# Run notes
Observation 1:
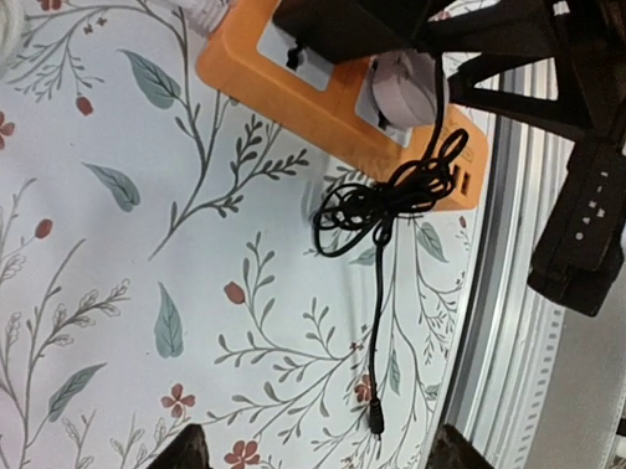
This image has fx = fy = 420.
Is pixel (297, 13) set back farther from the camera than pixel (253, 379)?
No.
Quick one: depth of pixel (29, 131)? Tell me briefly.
Estimated at 13.2 centimeters.
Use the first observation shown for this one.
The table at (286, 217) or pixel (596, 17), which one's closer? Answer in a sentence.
Pixel (596, 17) is the nearer one.
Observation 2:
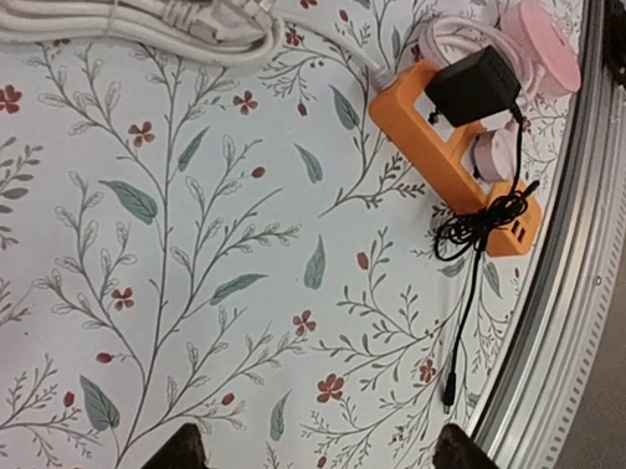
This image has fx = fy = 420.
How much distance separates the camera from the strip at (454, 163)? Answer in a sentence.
Its depth is about 26.1 centimeters.
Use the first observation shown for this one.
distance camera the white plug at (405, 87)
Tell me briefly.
Estimated at 16.2 centimeters.
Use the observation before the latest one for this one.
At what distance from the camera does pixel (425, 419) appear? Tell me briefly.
Maybe 25.3 centimeters.
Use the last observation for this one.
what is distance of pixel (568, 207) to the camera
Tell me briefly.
37.1 centimeters or so.
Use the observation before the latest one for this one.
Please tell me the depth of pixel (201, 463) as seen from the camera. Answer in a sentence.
I'd estimate 8.8 centimeters.
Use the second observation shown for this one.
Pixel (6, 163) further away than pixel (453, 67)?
No.
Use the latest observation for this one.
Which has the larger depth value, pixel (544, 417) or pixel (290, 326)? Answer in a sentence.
Pixel (544, 417) lies farther out.
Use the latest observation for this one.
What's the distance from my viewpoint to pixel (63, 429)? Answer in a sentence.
It's 18.1 centimeters away.
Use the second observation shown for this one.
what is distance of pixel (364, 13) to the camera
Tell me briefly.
Somewhere near 27.6 centimeters.
